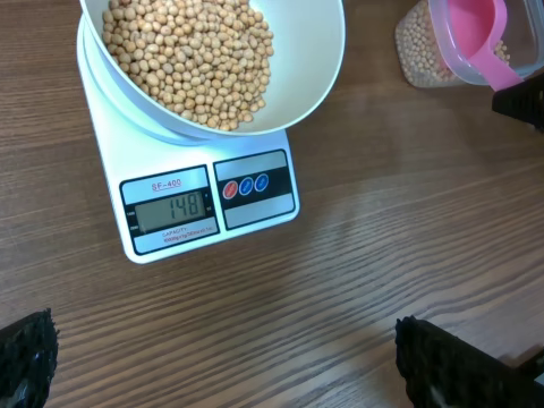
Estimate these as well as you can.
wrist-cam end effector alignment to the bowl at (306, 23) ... 5.2 cm right and 7.4 cm up
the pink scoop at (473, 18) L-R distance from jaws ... 22.5 cm right
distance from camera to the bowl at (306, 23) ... 26.9 cm
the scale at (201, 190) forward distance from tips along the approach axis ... 19.0 cm
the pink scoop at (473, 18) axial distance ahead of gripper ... 31.7 cm
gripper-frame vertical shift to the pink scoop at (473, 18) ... 7.9 cm up
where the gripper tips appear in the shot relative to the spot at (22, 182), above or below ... below
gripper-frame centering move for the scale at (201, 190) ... 2.7 cm left and 4.4 cm down
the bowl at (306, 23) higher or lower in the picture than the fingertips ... higher
